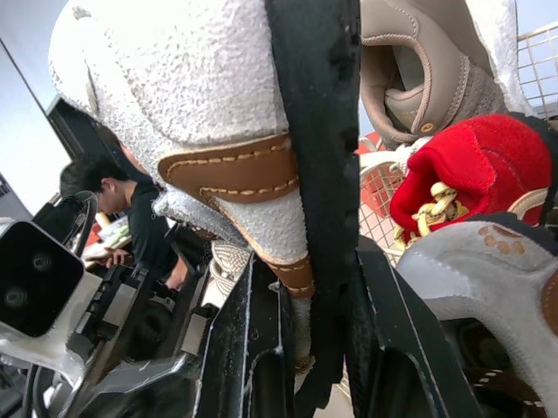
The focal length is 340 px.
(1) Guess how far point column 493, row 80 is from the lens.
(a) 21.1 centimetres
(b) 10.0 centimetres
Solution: a
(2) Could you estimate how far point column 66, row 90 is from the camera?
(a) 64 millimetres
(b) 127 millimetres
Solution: a
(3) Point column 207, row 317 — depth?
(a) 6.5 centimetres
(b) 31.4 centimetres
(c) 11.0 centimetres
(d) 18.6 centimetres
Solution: d
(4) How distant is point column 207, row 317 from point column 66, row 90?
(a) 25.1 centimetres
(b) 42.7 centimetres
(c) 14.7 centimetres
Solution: c
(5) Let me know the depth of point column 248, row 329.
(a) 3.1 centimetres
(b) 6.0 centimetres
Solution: b
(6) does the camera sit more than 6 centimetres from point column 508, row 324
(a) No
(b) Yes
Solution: b
